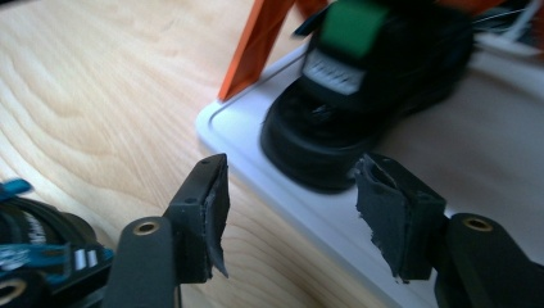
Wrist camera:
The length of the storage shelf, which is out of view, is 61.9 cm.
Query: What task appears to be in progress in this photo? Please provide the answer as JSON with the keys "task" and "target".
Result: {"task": "positioning the open gripper near an object, possibly to grasp it", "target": "black object with a rounded base and a green patch"}
Query: Depth estimate for the point at <181, 39>, please. Use millimetres.
Result: 274 mm
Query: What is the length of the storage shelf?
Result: The length of the storage shelf is 61.9 cm.
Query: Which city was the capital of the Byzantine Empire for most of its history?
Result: Constantinople was the capital of the Byzantine Empire for most of its history.
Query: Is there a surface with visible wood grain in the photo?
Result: Yes, a surface with visible wood grain can be seen.
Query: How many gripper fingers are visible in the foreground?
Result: Two gripper fingers are visible in the foreground.
